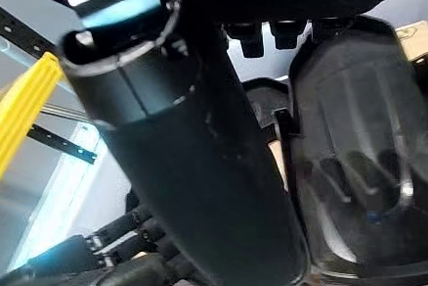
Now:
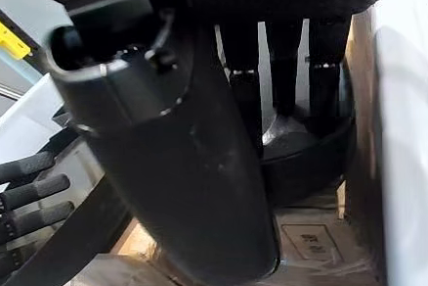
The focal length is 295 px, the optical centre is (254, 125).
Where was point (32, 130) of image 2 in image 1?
hidden
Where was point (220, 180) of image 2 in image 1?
on the gripper
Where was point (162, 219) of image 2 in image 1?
on the gripper
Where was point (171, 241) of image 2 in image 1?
on the gripper
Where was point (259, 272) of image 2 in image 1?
on the gripper
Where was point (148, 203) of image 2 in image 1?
on the gripper
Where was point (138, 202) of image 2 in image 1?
on the gripper
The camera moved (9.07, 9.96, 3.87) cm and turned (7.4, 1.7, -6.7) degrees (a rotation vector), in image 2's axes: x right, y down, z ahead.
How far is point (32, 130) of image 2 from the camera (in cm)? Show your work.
Same point in image 1: hidden, so can't triangulate
Depth ≈ 44.3 cm
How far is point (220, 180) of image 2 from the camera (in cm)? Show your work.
Same point in image 1: it moves with the camera, so can't triangulate
Depth ≈ 6.7 cm
